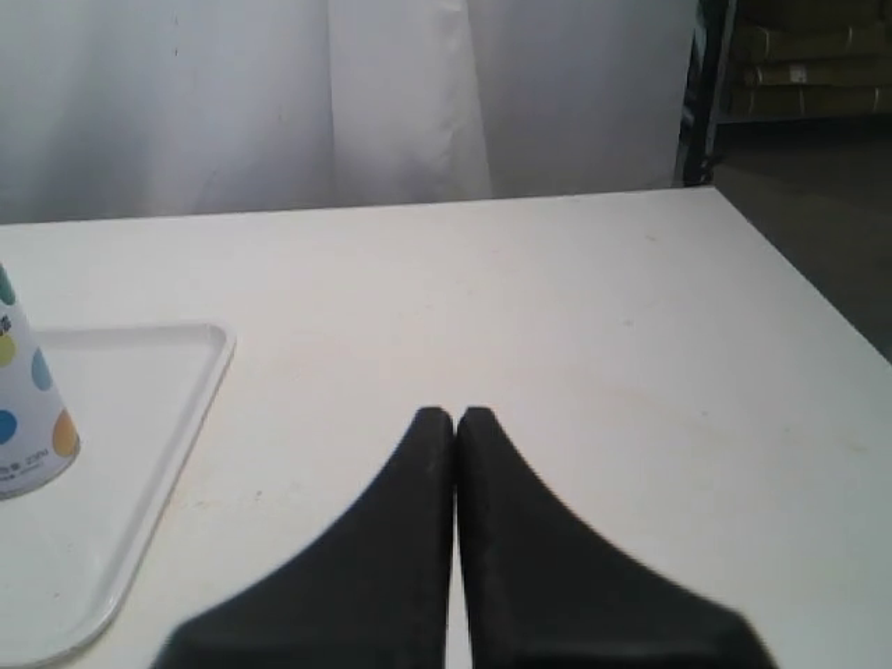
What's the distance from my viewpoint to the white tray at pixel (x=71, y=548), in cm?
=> 33.8cm
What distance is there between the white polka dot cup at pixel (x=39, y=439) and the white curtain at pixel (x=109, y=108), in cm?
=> 52.3cm
